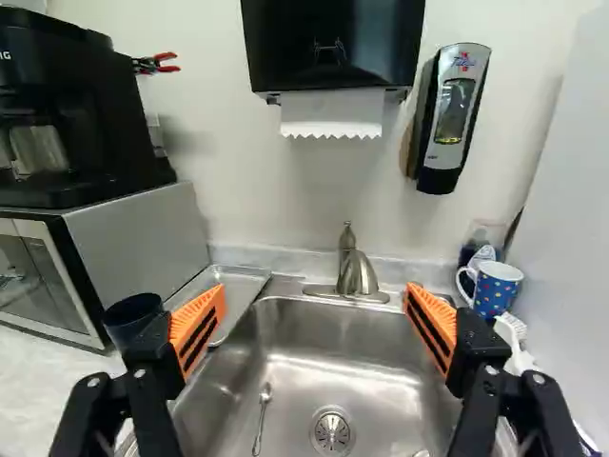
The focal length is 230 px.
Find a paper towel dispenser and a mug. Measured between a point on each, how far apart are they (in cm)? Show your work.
Paper towel dispenser: at (305, 45), depth: about 36.8 cm
Mug: at (498, 280), depth: about 51.7 cm
Offset across the image: about 59.9 cm
Depth offset = 51.7 - 36.8 = 14.9 cm
Total distance = sqrt(offset across the image^2 + depth offset^2) = sqrt(59.9^2 + 14.9^2) = 61.7 cm
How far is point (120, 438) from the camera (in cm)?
35.6
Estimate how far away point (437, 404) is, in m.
0.549
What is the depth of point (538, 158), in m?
0.537
